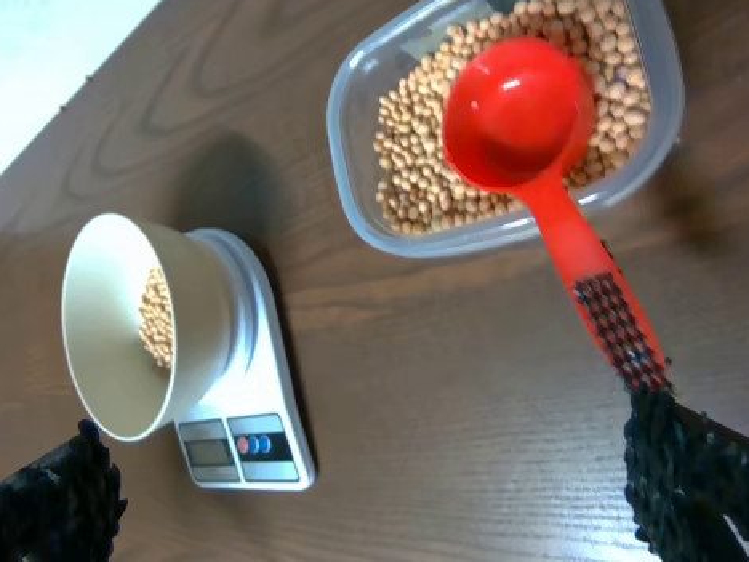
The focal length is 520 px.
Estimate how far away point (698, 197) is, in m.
0.241
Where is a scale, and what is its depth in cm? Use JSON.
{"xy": [240, 428], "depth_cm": 42.3}
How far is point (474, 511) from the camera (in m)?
0.319
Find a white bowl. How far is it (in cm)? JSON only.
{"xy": [135, 394], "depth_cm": 42.7}
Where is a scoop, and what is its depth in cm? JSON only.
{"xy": [519, 120], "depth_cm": 24.0}
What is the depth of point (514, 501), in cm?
30.3
